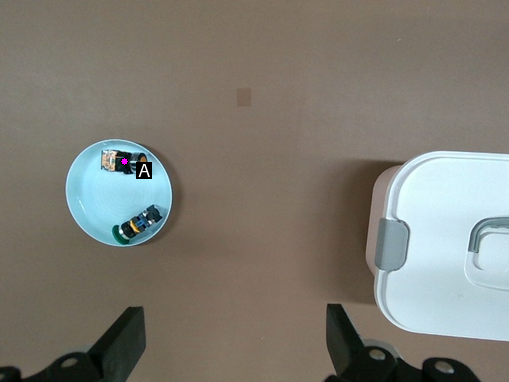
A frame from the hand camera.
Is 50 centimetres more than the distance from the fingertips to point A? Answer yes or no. yes
